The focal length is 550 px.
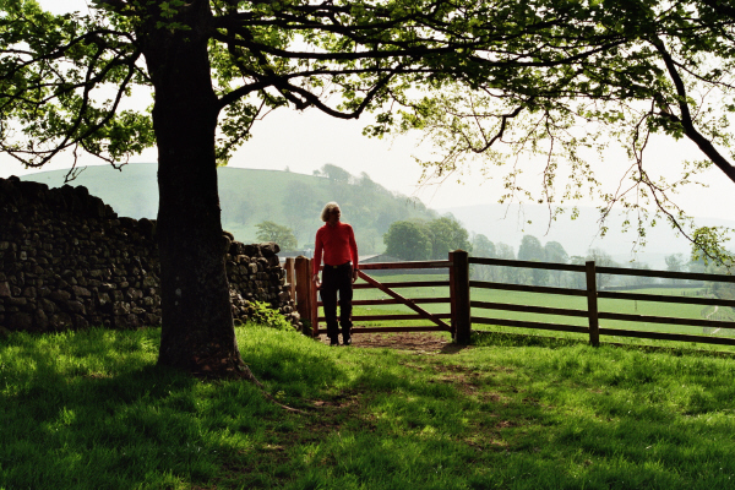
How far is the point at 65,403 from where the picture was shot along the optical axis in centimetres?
416

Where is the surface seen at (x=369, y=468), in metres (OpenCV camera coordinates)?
(0.01, 1.47, 3.62)

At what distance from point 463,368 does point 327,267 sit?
8.60 feet

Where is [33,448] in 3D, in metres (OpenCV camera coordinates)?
(-2.05, 1.25, 3.38)

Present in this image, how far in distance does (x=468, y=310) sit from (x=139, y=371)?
6035 mm

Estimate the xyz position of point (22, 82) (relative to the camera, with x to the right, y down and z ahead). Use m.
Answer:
(-4.49, -2.11, 7.16)

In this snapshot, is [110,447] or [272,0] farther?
[272,0]

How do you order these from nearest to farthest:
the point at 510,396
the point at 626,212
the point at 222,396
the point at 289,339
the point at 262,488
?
the point at 262,488 < the point at 222,396 < the point at 510,396 < the point at 289,339 < the point at 626,212

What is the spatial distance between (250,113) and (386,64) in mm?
2979

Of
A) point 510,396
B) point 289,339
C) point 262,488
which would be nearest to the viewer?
point 262,488

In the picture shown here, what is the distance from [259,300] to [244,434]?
5378mm

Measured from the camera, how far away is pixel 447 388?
231 inches

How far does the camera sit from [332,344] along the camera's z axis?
29.4ft

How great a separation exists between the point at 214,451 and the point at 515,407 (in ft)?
10.0

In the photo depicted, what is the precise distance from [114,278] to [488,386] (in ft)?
16.5

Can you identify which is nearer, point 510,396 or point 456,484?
point 456,484

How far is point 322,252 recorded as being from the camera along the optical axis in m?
8.74

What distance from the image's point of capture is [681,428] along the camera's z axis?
478 cm

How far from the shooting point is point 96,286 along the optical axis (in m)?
7.10

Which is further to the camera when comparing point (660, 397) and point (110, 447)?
point (660, 397)

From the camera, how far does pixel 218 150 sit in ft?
29.2

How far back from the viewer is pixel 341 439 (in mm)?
4121

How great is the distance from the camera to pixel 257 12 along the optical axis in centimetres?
605
